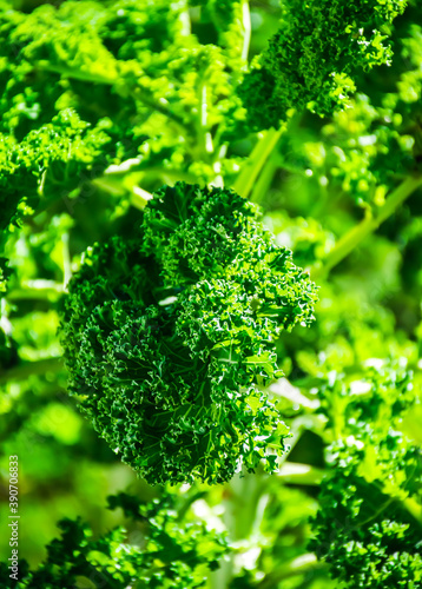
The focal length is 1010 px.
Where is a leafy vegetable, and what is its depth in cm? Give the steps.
Location: (184, 336)
Edges: (170, 480), (200, 190)
Size in the image = √((200 − 170)² + (480 − 190)²) = 292 px
Real size ≈ 20.0 cm
Depth = focal length × real size / size in the image = 1010 × 20.0 / 292 = 69.2 cm
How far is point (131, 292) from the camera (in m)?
0.747
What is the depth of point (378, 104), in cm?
88.8
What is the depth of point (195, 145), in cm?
82.7
